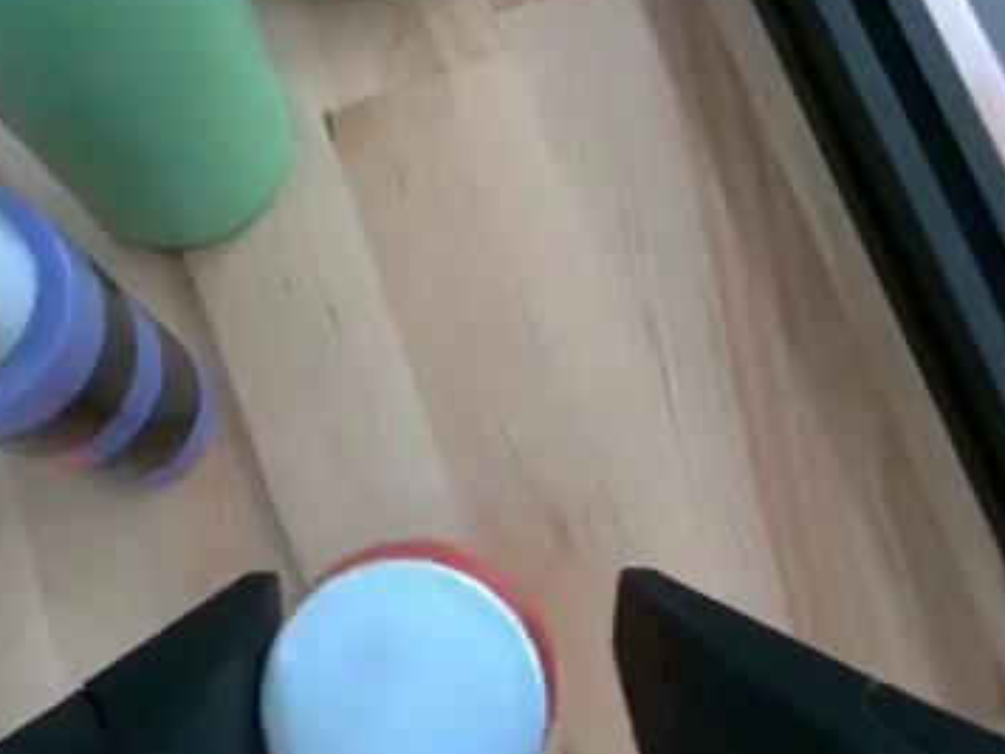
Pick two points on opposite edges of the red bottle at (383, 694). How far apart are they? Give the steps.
True span: about 2.7 cm
Endpoints: (263, 694), (554, 694)
Span in pixels = 554 - 263 = 291 px
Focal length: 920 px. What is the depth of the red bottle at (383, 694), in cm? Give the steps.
Depth = focal length * true span / span in pixels = 920 * 2.7 / 291 = 8.5 cm
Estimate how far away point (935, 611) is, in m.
0.174
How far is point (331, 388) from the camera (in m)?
0.192
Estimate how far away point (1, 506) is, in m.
0.194
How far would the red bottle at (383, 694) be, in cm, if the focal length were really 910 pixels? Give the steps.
Depth = focal length * true span / span in pixels = 910 * 2.7 / 291 = 8.4 cm
